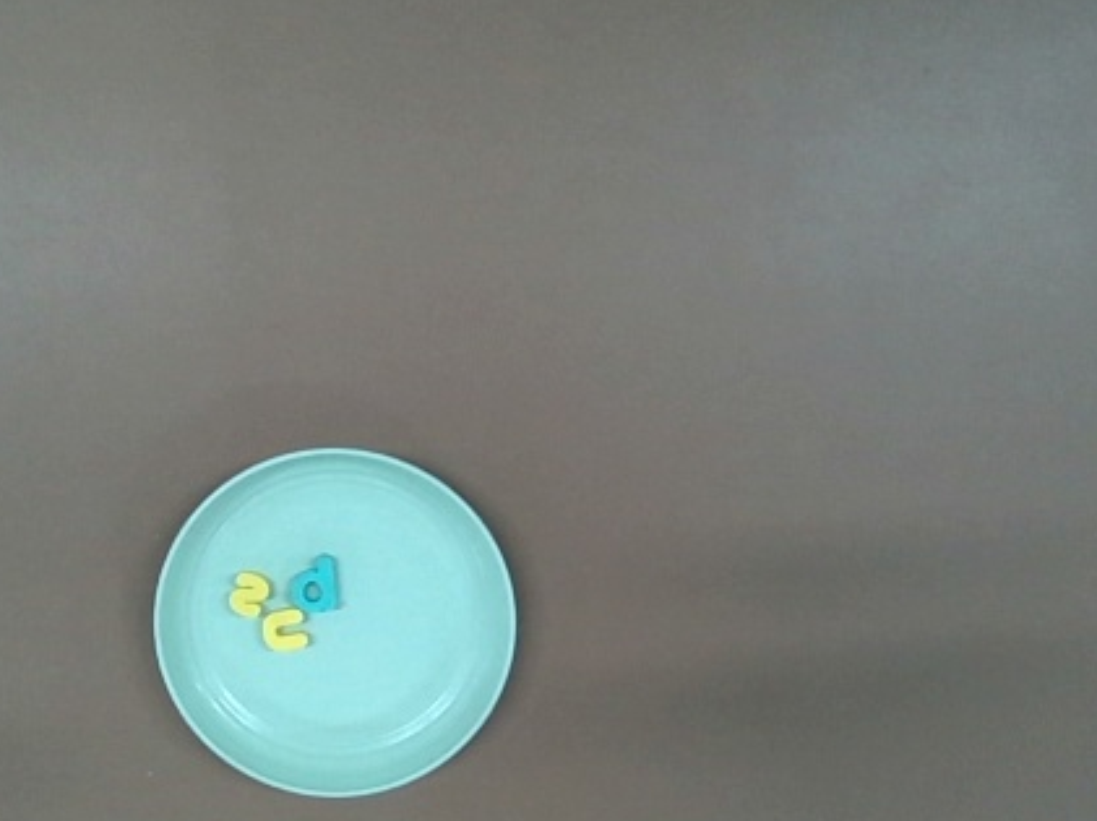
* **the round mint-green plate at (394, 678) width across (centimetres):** 19.8
